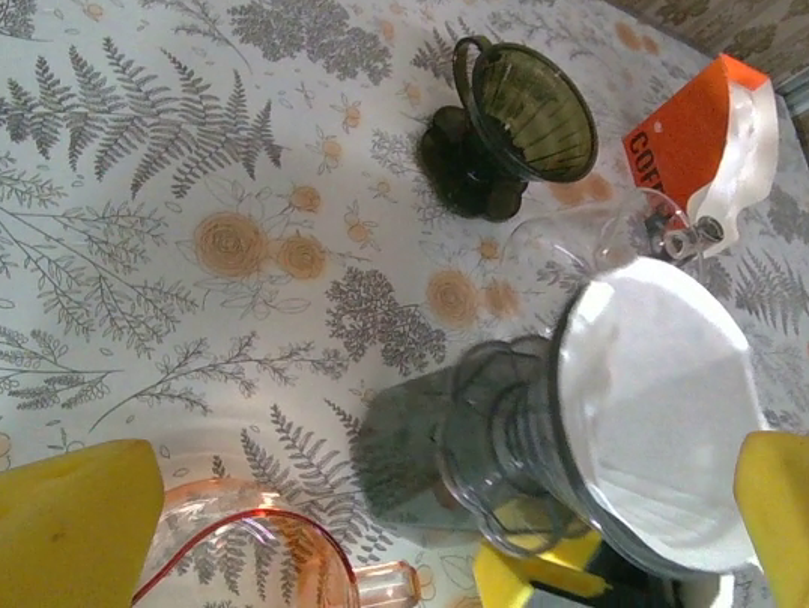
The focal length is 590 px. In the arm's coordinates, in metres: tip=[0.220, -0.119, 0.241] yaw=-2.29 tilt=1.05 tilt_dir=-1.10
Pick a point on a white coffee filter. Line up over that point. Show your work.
White coffee filter: at (659, 413)
Going straight down, the gripper lands at: (178, 523)
Error right in the picture ~ 0.120 m
Error up in the picture ~ 0.029 m
Picture right, in the arm's axes = (cos(yaw), sin(yaw)) = (cos(-2.29), sin(-2.29)) = (-0.659, -0.752)
Picture up, in the arm's axes = (-sin(yaw), cos(yaw)) = (0.752, -0.659)
Move = error right * picture right + error up * picture up = 0.120 * (-0.659, -0.752) + 0.029 * (0.752, -0.659) = (-0.057, -0.109) m
New position = tip + move = (0.220, -0.119) + (-0.057, -0.109) = (0.163, -0.228) m
Distance to move = sqrt((-0.057)**2 + (-0.109)**2) = 0.123 m
Lined up to begin with (within 0.02 m)? 0.123 >= 0.02, so no
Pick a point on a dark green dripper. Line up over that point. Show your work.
Dark green dripper: at (516, 128)
Going straight down, the gripper lands at: (178, 523)
Error right in the picture ~ 0.182 m
Error up in the picture ~ 0.270 m
Picture right, in the arm's axes = (cos(yaw), sin(yaw)) = (cos(-2.29), sin(-2.29)) = (-0.659, -0.752)
Picture up, in the arm's axes = (-sin(yaw), cos(yaw)) = (0.752, -0.659)
Move = error right * picture right + error up * picture up = 0.182 * (-0.659, -0.752) + 0.270 * (0.752, -0.659) = (0.083, -0.315) m
New position = tip + move = (0.220, -0.119) + (0.083, -0.315) = (0.303, -0.434) m
Distance to move = sqrt(0.083**2 + (-0.315)**2) = 0.326 m
Lined up to begin with (within 0.02 m)? 0.326 >= 0.02, so no
